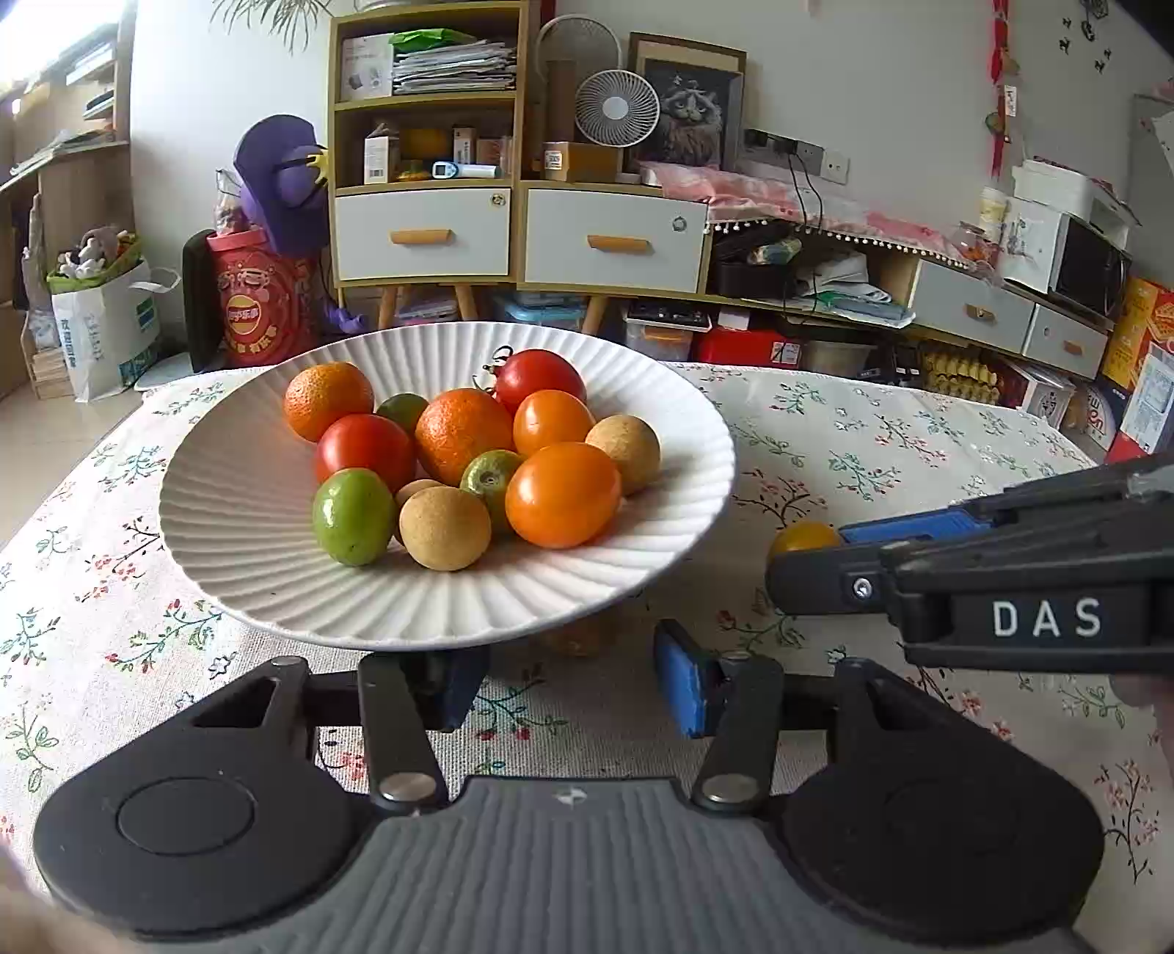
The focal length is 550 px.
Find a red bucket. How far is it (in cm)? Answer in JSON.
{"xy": [263, 286], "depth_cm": 101.2}
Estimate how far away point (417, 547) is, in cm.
15.0
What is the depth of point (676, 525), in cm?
15.2
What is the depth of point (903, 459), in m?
0.280
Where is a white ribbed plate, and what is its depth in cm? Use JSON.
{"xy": [238, 481], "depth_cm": 17.6}
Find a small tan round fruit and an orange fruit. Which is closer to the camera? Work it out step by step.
Small tan round fruit: at (446, 528), depth ≈ 14.9 cm
Orange fruit: at (462, 425), depth ≈ 19.0 cm
Comparison: 14.9 < 19.0
Answer: small tan round fruit
